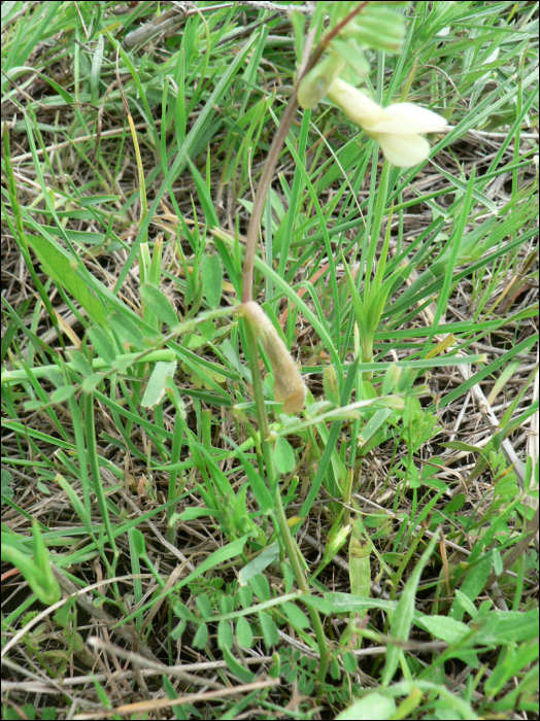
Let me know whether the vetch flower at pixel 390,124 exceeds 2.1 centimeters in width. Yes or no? no
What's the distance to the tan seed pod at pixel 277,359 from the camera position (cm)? Roughly 19 centimeters.
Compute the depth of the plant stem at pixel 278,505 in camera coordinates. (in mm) 202 millimeters.
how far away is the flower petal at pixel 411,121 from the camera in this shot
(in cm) The depth is 18 centimeters.
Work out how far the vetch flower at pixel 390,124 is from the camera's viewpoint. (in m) About 0.18 meters from the camera.
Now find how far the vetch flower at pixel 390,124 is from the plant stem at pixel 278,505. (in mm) About 94 millimeters apart.
